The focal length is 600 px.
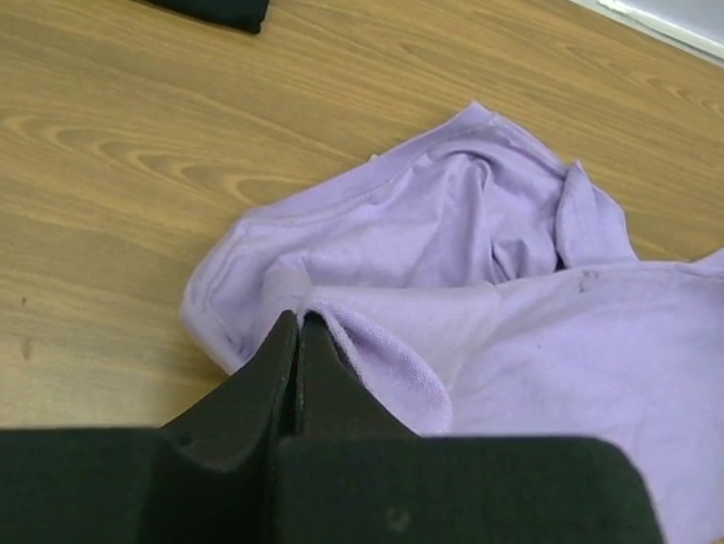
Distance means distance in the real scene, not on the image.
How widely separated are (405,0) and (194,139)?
236mm

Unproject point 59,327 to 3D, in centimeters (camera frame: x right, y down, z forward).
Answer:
(-16.2, 3.0, 31.4)

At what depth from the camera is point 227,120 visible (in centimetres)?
39.7

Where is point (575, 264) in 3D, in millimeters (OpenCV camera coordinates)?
(140, -5, 407)

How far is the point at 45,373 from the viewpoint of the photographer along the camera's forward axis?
304 millimetres

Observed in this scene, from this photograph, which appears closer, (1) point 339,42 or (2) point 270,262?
(2) point 270,262

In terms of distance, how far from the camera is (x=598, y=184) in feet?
1.656

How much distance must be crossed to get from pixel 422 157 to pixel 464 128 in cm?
4.5

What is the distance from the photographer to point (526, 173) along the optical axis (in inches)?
16.78

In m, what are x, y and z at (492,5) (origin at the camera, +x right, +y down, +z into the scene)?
(0.117, -0.240, 0.541)

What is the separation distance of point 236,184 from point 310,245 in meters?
0.089

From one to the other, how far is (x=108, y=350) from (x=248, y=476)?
0.302 meters

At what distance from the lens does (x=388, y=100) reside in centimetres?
45.5

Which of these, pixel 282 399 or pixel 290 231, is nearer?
pixel 282 399

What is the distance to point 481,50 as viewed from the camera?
513 mm

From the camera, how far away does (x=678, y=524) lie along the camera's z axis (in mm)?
395

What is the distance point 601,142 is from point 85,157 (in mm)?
413

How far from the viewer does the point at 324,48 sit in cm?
45.0

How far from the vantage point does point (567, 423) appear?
37.5 cm

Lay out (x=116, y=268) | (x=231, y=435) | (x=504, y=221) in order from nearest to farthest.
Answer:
(x=231, y=435), (x=116, y=268), (x=504, y=221)

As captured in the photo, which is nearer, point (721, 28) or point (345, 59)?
point (345, 59)

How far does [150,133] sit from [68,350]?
145mm

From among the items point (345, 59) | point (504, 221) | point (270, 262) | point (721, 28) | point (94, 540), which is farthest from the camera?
point (721, 28)
